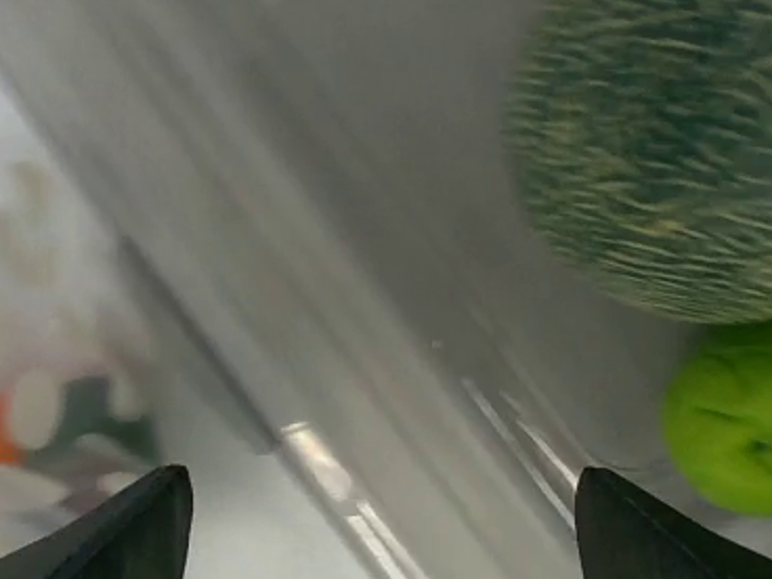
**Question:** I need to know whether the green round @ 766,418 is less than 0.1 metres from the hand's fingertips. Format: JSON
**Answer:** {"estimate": false}

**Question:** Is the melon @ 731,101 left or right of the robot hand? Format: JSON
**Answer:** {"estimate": "right"}

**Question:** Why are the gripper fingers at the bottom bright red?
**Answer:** They aren't red; the gripper fingers are black.

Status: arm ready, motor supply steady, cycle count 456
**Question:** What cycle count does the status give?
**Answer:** 456 cycles

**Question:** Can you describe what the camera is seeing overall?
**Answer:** The view looks down on a smooth grey surface with a raised edge, like part of a tray or bin, running diagonally across the photo. Two rounded items sit to the right, one dark with pale streaks and one brightly coloured. A blurry patterned area is on the left, and two dark gripper fingers show at the bottom.

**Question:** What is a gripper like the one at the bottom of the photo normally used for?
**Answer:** It is used for grasping and holding objects so they can be picked up and moved.

